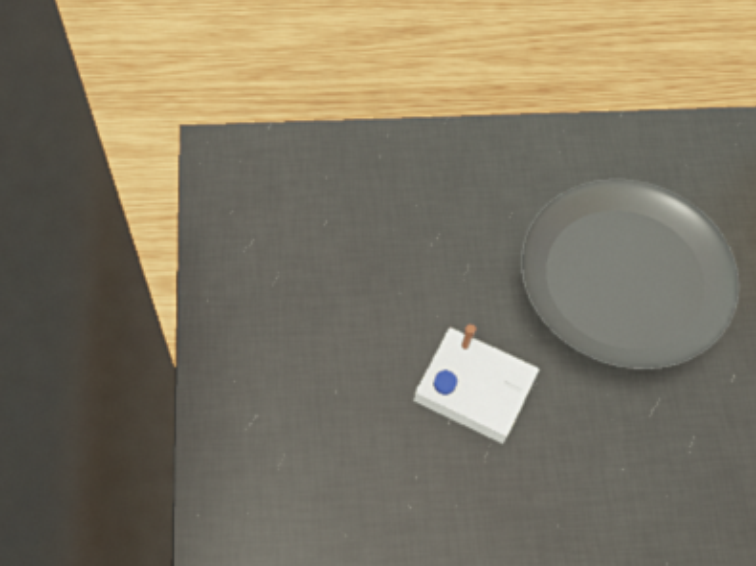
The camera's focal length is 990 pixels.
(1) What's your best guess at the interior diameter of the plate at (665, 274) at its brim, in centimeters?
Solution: 20.0
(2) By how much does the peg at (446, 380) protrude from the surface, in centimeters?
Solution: 0.9
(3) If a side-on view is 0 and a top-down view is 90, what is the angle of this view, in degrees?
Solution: 61
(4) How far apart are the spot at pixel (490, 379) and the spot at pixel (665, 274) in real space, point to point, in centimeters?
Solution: 21.1
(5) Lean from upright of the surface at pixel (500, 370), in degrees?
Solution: 90
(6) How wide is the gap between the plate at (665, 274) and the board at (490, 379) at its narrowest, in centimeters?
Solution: 3.8
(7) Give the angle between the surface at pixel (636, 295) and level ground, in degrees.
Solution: 0
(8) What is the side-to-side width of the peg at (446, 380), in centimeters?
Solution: 2.1
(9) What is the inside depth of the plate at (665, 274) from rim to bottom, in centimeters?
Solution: 1.5
